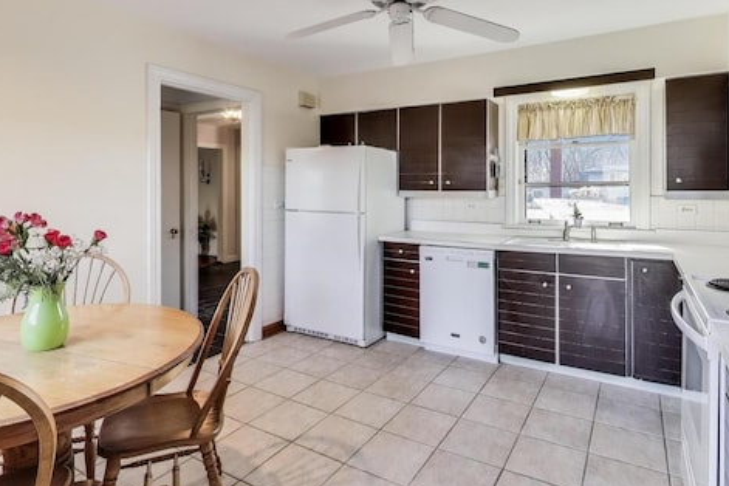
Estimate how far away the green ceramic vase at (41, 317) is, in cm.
152.0
